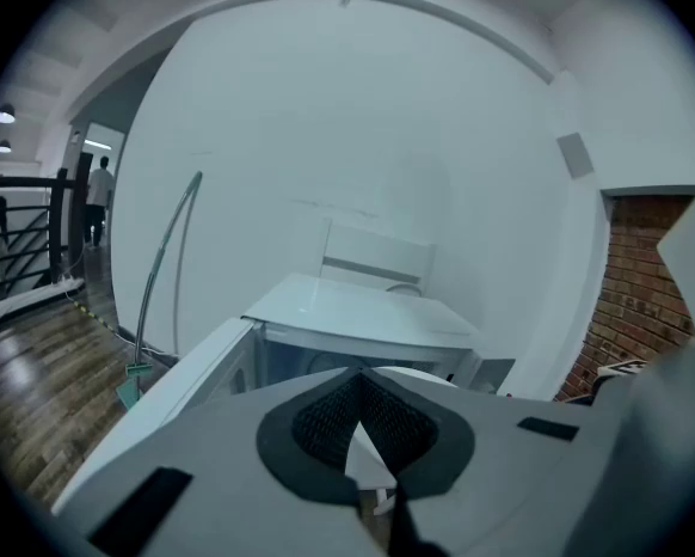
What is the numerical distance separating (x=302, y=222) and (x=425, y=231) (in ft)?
1.261

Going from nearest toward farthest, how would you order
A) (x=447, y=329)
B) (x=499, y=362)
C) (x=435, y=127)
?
1. (x=499, y=362)
2. (x=447, y=329)
3. (x=435, y=127)

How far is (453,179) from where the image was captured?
501mm

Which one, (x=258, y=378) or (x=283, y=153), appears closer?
(x=258, y=378)

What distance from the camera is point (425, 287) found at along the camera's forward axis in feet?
1.795

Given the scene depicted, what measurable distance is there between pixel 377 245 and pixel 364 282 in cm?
11.8

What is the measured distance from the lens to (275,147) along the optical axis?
49.5 cm

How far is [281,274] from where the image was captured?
0.548m

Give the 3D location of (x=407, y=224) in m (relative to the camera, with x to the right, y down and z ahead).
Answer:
(0.187, -0.171, 0.531)

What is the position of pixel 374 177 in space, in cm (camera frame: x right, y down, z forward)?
(8.0, -31.2, 51.1)

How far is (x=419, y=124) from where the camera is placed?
470 mm

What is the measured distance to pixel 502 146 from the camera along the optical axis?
18.17 inches

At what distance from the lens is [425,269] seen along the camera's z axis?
535 mm

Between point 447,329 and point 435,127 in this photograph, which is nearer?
point 447,329

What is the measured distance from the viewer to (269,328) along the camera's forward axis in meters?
0.221

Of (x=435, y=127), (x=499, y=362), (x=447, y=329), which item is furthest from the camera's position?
(x=435, y=127)

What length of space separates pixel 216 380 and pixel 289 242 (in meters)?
0.460

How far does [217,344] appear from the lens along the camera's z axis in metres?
0.151

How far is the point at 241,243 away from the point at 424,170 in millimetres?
632

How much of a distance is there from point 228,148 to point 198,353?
2.270 ft

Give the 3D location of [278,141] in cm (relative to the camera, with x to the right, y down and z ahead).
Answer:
(-22.8, -44.6, 49.1)

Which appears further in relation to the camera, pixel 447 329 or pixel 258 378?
pixel 447 329

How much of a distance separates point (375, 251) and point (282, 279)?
0.981 feet
